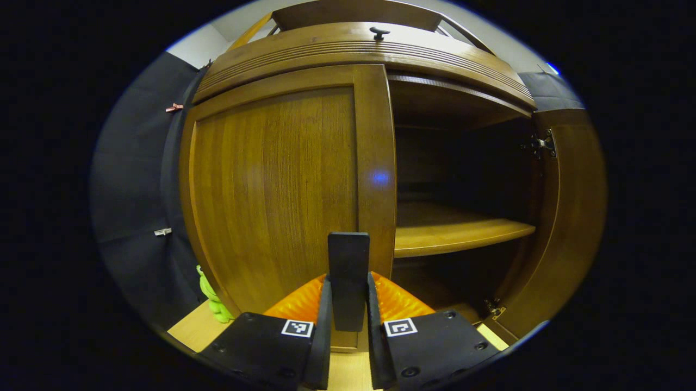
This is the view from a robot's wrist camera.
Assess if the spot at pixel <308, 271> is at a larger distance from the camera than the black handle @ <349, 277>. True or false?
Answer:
true
